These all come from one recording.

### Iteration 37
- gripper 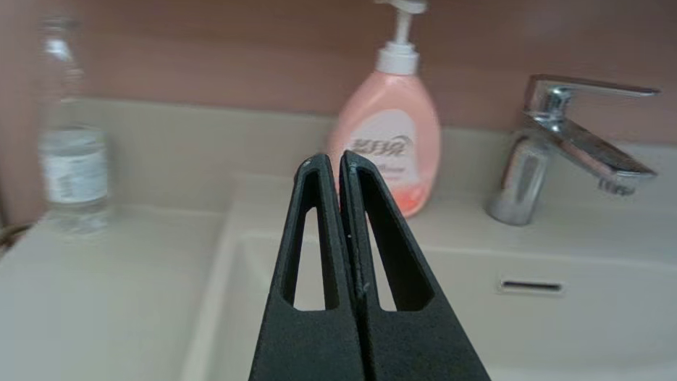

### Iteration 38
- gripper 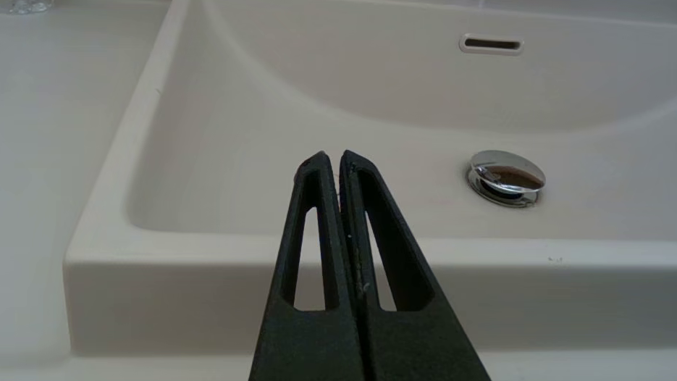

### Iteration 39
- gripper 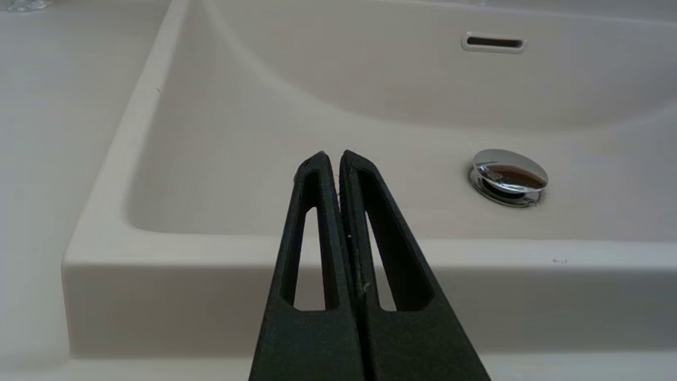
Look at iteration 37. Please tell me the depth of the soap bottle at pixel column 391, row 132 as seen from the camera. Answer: 45.9 cm
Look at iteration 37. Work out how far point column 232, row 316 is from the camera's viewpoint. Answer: 37.1 cm
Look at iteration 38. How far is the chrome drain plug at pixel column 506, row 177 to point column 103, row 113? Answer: 35.0 cm
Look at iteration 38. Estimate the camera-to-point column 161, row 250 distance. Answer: 15.9 cm
